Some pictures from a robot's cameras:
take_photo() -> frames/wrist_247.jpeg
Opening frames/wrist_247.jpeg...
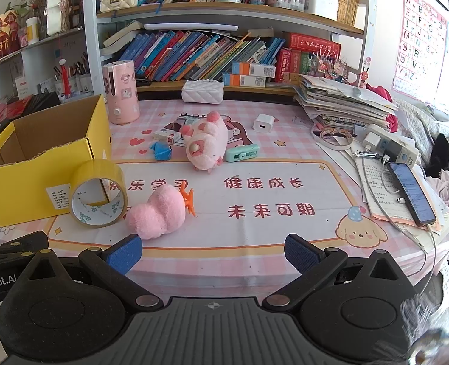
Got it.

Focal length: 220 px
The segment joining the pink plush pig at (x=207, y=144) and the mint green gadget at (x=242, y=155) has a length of 9 cm.
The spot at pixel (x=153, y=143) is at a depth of 45 cm.
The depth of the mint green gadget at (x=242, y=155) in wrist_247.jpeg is 41 cm.
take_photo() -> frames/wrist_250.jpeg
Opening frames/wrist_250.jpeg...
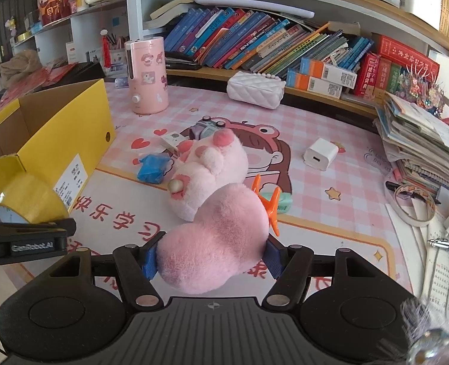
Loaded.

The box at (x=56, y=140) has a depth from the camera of 20 cm.
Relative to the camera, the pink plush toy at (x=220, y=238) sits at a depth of 11 cm.
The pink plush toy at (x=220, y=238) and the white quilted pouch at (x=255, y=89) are 41 cm apart.
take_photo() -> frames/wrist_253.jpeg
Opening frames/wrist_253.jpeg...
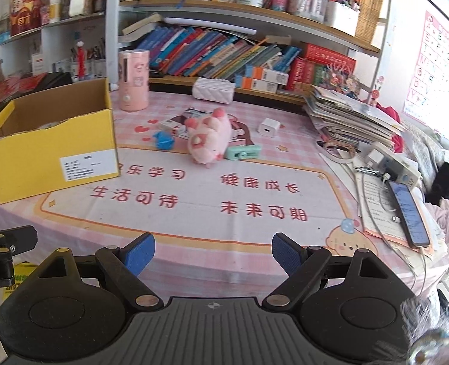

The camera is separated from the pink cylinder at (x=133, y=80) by 48 cm.
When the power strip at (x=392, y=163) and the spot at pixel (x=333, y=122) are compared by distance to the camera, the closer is the power strip at (x=392, y=163).
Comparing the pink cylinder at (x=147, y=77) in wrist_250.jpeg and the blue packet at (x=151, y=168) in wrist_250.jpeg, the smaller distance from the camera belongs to the blue packet.
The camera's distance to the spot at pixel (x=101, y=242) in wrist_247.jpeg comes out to 26 cm.
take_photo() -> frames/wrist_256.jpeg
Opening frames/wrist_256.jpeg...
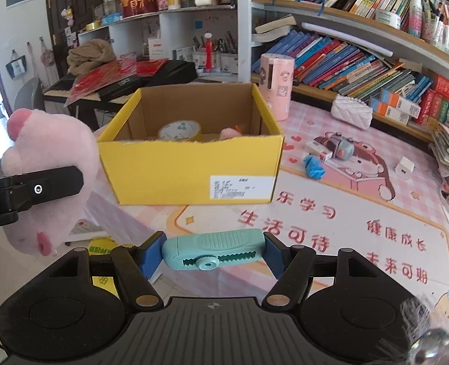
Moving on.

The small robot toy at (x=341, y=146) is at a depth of 40 cm.
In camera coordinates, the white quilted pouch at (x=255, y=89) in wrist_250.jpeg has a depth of 45 cm.
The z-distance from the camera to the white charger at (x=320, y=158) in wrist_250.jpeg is 32 cm.
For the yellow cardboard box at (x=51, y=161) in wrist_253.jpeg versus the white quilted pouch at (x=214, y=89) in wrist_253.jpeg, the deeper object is the white quilted pouch.
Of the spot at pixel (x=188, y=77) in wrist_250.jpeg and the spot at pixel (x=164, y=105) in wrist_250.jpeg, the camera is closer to the spot at pixel (x=164, y=105) in wrist_250.jpeg.
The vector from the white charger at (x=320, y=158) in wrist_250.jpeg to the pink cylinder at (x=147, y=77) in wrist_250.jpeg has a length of 35 cm.
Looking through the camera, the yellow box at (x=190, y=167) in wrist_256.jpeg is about 28 cm away.
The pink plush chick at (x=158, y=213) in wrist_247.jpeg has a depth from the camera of 25 cm.
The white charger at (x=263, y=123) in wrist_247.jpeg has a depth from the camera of 51 cm.
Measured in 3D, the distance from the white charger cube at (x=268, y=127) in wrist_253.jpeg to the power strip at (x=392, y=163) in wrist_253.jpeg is 33 cm.
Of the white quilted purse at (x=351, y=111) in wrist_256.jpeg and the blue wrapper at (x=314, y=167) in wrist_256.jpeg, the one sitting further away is the white quilted purse.
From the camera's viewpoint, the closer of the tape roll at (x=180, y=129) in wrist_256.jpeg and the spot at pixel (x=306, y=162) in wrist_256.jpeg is the spot at pixel (x=306, y=162) in wrist_256.jpeg.
